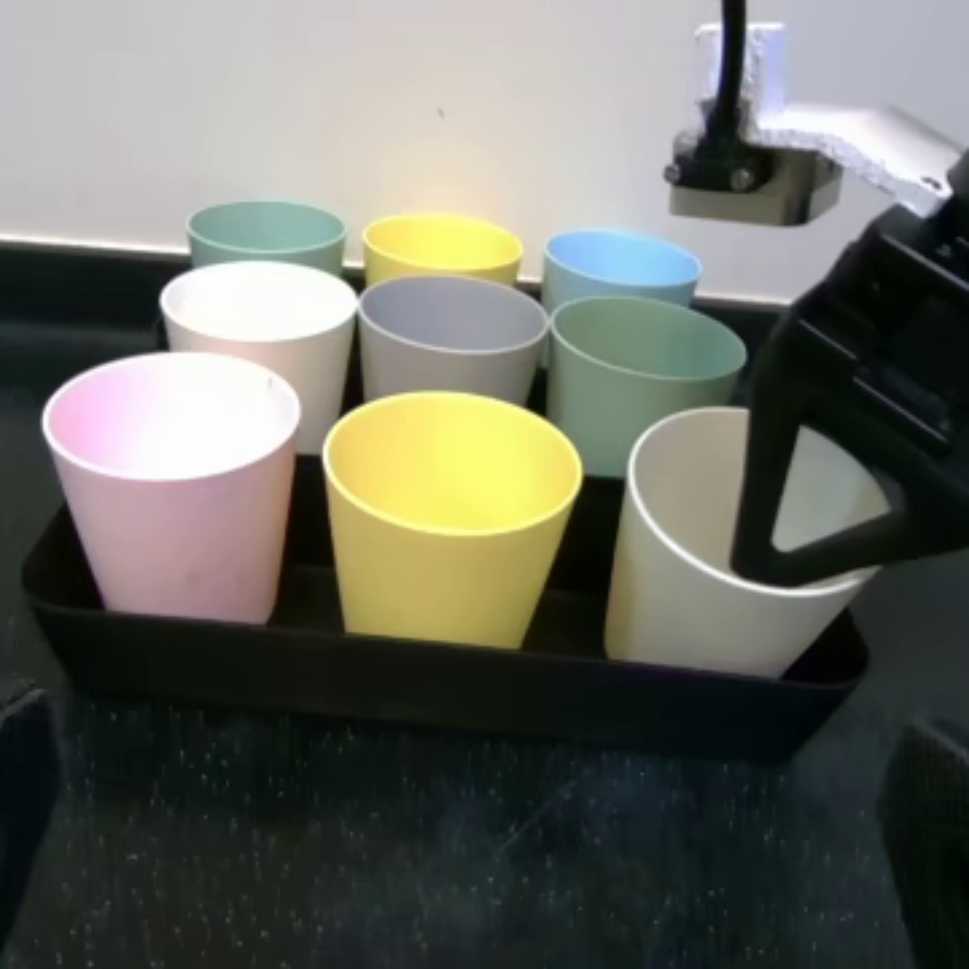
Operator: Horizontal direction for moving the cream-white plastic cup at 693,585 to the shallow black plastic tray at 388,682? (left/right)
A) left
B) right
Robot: A
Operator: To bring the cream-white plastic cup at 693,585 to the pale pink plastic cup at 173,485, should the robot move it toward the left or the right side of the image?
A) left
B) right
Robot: A
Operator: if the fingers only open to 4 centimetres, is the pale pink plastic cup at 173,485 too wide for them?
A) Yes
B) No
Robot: A
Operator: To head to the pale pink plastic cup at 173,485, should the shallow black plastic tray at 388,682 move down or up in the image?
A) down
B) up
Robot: B
